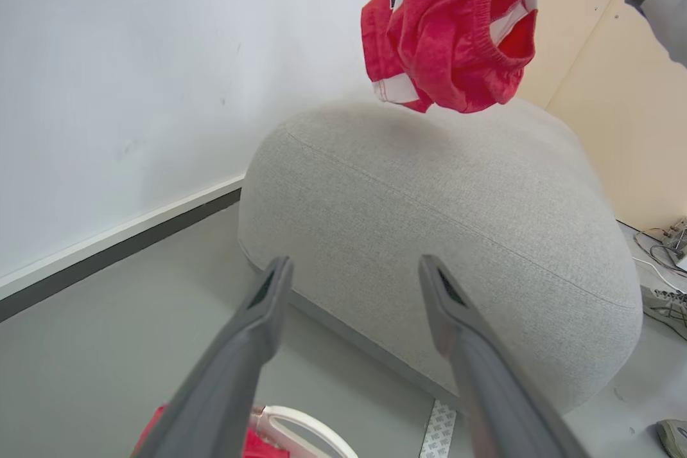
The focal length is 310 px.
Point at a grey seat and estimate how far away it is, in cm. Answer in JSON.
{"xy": [437, 208], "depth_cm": 36.8}
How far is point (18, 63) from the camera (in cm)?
31.6
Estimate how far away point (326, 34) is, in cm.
74.9
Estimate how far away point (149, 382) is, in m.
0.43
